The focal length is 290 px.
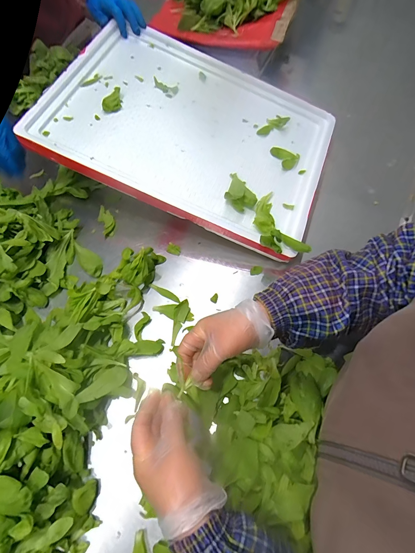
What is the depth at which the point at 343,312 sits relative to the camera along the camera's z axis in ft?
1.068

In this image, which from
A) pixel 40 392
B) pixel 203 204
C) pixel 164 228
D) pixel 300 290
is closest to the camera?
pixel 300 290

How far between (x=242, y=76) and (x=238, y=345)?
59.3 cm

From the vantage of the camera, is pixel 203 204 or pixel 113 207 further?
pixel 113 207

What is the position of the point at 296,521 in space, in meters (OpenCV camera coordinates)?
(0.105, 0.289, 0.338)

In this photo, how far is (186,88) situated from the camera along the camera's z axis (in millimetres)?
617

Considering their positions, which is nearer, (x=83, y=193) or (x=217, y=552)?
(x=217, y=552)

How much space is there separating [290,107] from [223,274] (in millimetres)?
414

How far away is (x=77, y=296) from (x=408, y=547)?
1.620 ft

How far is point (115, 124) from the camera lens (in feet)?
1.824

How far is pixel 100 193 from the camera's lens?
0.646 meters

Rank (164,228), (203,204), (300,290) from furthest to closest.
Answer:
(164,228), (203,204), (300,290)

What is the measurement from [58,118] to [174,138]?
0.712 ft

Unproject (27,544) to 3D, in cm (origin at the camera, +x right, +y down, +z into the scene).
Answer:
(-22.6, 33.7, 36.1)

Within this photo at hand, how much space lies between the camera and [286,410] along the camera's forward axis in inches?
16.15

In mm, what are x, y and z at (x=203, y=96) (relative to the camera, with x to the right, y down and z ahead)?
(-9, -385, 615)

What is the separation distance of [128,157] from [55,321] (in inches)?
12.79

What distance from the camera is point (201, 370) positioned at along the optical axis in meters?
0.330

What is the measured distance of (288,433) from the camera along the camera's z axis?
381 mm

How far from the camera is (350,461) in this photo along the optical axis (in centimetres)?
21.3

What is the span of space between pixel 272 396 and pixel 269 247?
24.0 centimetres

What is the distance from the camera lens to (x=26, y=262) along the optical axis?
53.9 centimetres

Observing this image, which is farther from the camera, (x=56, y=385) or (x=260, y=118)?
(x=260, y=118)
